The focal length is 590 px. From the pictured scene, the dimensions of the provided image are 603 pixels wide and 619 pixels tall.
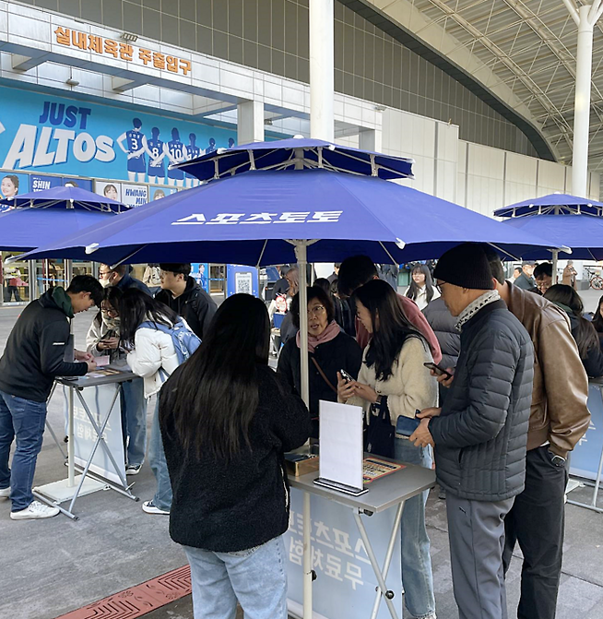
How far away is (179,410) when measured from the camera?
7.11ft

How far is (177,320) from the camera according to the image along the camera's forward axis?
4608 mm

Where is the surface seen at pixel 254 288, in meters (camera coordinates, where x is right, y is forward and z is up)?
(-1.36, 17.23, 0.62)

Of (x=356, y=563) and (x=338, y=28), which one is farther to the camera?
(x=338, y=28)

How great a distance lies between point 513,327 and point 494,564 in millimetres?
994

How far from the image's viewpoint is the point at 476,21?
2656 centimetres

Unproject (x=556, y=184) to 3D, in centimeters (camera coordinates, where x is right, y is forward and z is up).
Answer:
(1667, 3855, 820)

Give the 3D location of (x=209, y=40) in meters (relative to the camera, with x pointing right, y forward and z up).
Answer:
(-2.79, 17.94, 8.20)

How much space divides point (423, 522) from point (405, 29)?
26.5m

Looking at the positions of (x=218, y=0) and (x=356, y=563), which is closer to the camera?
(x=356, y=563)

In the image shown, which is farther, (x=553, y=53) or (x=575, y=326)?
(x=553, y=53)

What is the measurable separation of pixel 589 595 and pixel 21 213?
5.20 meters

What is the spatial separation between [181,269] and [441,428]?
3.40 meters

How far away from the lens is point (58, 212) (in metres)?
5.34

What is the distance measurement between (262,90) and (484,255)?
53.9ft

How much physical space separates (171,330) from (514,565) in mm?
2880

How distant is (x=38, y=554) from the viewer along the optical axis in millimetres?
3989

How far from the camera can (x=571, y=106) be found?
34797 mm

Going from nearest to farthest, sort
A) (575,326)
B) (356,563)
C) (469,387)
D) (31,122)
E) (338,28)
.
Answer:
(469,387)
(356,563)
(575,326)
(31,122)
(338,28)

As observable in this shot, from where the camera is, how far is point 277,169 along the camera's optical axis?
2554 millimetres

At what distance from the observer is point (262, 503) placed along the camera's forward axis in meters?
2.21

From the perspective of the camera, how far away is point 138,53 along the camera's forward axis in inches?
580

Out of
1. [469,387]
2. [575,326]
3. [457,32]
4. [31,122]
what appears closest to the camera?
[469,387]
